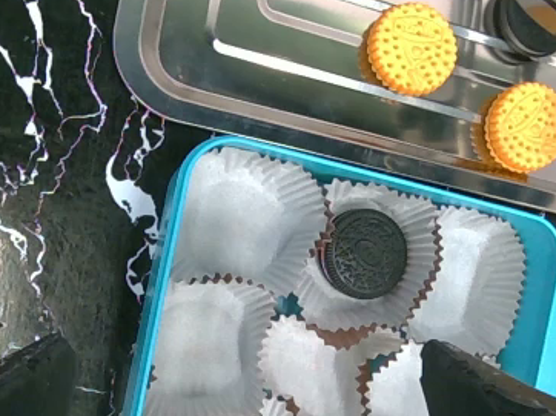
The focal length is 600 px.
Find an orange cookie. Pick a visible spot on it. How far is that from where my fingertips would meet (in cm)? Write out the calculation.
Where the fingertips would meet: pixel (251, 355), depth ≈ 14.9 cm
Orange cookie: pixel (412, 48), depth ≈ 30.5 cm
Ahead = object depth − fingertip depth = 30.5 − 14.9 = 15.6 cm
Right of the fingertips ≈ 8.0 cm
Down from the fingertips ≈ -13.7 cm
Distance = √(ahead² + right² + down²) = √(15.6² + 8.0² + (-13.7)²) = 22.2 cm
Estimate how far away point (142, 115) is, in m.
0.288
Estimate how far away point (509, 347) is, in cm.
30.3
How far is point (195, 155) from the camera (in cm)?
24.3
